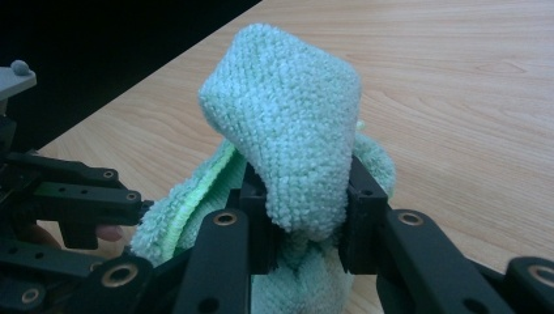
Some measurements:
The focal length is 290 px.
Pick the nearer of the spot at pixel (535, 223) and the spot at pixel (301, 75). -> spot at pixel (301, 75)
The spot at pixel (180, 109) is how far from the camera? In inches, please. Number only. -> 13.8
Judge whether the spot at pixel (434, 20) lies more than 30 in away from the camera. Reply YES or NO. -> NO
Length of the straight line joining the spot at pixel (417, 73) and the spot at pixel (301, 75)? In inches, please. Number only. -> 8.4
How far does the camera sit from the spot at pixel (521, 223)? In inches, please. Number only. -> 5.5
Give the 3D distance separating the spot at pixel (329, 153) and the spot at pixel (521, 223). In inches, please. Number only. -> 5.1
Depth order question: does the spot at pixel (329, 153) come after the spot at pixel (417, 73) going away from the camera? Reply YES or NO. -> NO
